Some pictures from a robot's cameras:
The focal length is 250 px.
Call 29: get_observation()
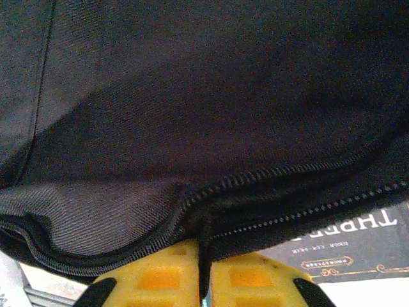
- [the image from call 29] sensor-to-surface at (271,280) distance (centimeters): 6.5
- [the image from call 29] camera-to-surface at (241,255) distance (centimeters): 7.6
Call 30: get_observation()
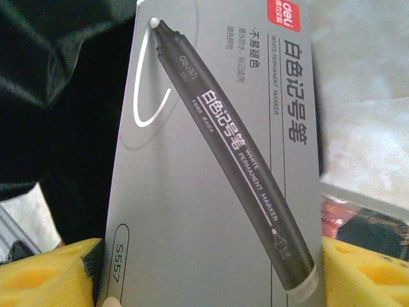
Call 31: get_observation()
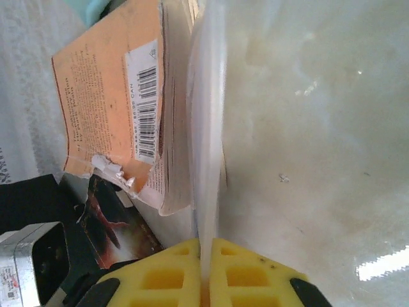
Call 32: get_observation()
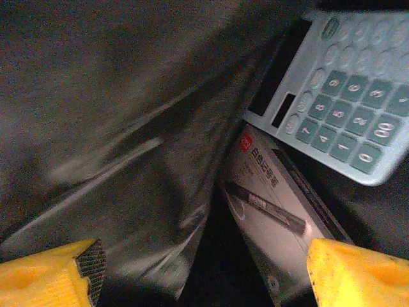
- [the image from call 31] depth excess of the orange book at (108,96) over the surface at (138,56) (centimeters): 3.3
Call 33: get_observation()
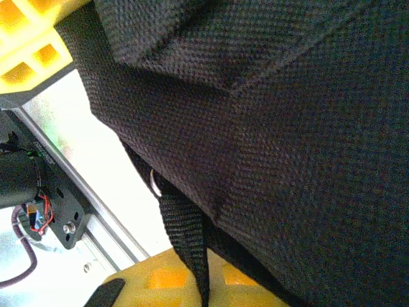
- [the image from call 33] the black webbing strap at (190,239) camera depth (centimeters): 6.7
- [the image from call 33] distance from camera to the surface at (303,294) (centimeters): 5.6
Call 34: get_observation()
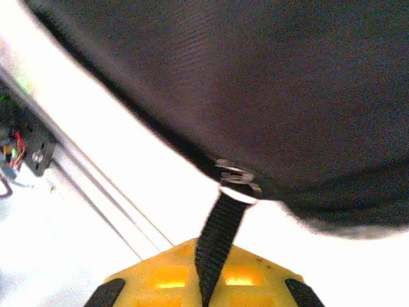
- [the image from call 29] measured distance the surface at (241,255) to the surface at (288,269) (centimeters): 1.4
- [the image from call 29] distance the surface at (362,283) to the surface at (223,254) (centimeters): 19.0
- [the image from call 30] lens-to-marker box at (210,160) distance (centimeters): 7.8
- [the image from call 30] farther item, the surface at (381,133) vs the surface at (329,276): surface at (381,133)
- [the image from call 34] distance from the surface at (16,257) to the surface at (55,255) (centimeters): 12.7
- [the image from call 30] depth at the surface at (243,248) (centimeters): 7.4
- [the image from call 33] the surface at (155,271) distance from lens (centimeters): 7.1
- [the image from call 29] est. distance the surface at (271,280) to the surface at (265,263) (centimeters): 0.6
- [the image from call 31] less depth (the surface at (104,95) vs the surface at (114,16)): surface at (114,16)
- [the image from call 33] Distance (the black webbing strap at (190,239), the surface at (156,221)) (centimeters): 16.2
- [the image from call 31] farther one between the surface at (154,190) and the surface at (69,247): surface at (69,247)
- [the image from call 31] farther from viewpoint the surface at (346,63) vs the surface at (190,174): surface at (190,174)
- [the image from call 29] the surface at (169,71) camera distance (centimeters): 16.6
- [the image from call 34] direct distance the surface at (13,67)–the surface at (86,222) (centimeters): 24.1
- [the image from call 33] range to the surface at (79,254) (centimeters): 29.0
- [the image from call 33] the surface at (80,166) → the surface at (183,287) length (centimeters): 24.3
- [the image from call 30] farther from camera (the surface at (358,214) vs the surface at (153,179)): surface at (358,214)
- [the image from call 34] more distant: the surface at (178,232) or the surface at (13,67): surface at (13,67)
